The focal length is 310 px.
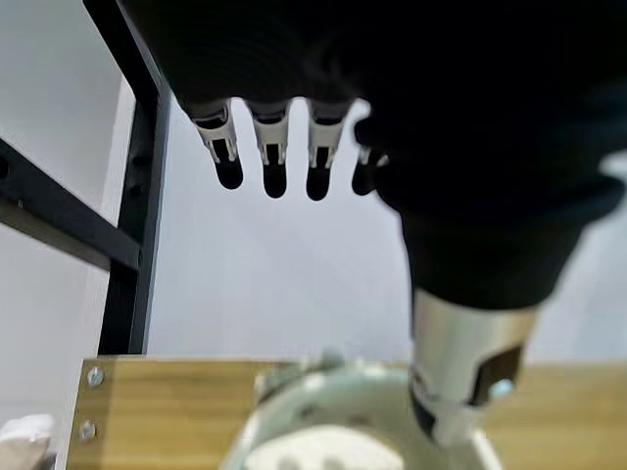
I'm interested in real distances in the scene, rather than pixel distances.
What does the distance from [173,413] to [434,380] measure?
13.0cm

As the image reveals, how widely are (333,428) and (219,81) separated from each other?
0.115 metres

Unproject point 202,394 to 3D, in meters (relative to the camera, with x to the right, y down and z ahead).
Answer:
(-0.058, 0.069, 0.150)

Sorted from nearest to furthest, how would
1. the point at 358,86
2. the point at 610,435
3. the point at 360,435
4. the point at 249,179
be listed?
the point at 358,86
the point at 360,435
the point at 610,435
the point at 249,179

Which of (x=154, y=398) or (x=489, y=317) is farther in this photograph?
(x=154, y=398)

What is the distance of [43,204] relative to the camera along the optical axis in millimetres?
140

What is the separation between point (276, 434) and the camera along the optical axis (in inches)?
4.69

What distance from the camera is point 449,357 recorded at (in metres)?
0.071

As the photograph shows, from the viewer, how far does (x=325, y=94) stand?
2.52 inches

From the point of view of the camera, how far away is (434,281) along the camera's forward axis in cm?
6.3

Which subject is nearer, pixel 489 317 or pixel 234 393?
pixel 489 317

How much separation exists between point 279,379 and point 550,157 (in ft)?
0.407

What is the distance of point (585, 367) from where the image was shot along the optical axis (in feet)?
0.789

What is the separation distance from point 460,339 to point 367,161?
0.394ft

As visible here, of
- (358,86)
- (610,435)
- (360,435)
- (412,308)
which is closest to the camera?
(358,86)

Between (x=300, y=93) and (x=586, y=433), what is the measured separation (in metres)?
0.198

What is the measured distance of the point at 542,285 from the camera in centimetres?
6.2

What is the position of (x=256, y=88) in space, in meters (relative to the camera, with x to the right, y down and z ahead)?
(-0.013, -0.035, 0.064)

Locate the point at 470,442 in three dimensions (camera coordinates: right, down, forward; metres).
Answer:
(0.053, 0.066, 0.107)

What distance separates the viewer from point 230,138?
143mm

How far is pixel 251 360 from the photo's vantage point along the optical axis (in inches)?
6.11

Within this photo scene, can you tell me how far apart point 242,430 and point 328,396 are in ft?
0.141

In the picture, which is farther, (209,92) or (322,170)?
(322,170)
